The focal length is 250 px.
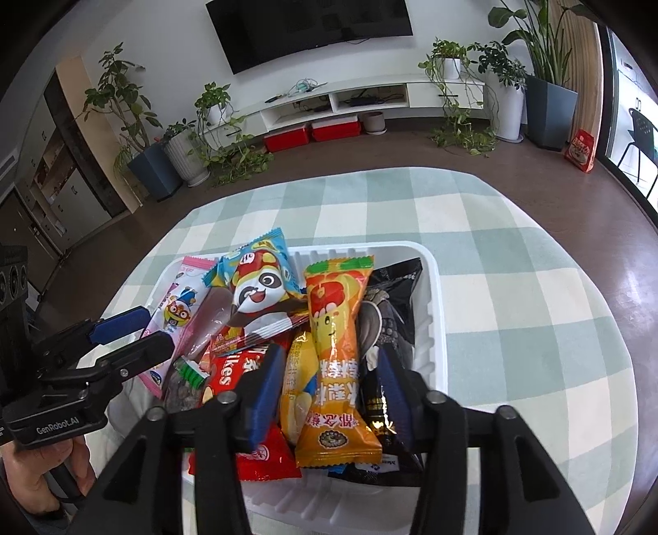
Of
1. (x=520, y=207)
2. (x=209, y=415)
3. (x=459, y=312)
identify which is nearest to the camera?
(x=209, y=415)

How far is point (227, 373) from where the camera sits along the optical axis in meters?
0.126

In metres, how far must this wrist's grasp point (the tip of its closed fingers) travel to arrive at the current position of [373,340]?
0.023

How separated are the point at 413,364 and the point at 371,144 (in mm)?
1659

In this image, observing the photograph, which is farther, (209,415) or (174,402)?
(174,402)

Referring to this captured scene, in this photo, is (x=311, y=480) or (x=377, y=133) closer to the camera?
(x=311, y=480)

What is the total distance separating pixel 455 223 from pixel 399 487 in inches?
8.75

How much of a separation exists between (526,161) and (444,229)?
5.197 ft

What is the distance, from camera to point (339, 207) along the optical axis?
0.888ft

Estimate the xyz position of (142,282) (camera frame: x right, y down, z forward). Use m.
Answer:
(-0.278, -0.004, 0.296)

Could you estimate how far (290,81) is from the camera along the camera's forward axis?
142.0 centimetres

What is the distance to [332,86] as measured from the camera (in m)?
1.330

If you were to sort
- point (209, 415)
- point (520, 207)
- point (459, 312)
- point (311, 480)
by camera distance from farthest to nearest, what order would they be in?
point (520, 207) > point (459, 312) > point (311, 480) > point (209, 415)

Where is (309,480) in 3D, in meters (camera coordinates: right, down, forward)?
(-0.013, 0.118, 0.118)

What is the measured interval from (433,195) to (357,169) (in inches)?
46.42

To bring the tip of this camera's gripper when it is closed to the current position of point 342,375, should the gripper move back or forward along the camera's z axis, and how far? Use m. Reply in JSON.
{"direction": "back", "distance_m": 0.019}

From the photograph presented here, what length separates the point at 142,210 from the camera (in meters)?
2.025

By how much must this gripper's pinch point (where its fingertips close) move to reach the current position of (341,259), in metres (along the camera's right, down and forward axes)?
(0.006, -0.051, 0.019)

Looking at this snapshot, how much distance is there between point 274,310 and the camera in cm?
14.4

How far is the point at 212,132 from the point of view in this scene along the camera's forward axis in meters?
1.489

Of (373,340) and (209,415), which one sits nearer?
(209,415)

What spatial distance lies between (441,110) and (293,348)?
2059 millimetres

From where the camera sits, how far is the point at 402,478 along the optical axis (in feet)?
0.307

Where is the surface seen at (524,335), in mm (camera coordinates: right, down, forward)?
(140, 37, 139)

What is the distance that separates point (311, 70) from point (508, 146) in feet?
4.899

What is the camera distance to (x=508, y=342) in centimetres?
14.0

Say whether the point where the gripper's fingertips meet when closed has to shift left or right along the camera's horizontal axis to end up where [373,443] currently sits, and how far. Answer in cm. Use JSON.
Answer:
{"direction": "right", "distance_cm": 1.9}
